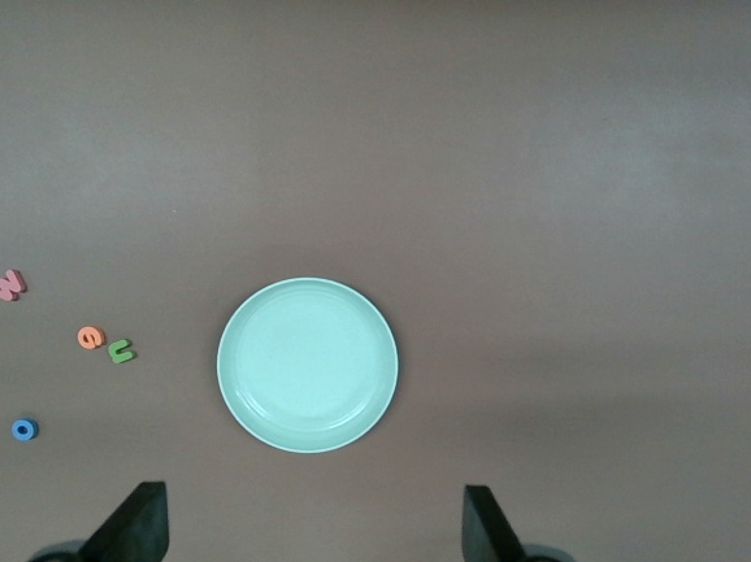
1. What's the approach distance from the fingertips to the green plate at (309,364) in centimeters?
about 40.6 cm
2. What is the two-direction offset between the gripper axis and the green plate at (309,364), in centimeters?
left by 3.4 cm; down by 4.5 cm
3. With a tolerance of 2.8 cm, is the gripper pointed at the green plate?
no
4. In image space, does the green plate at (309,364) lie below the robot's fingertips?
no
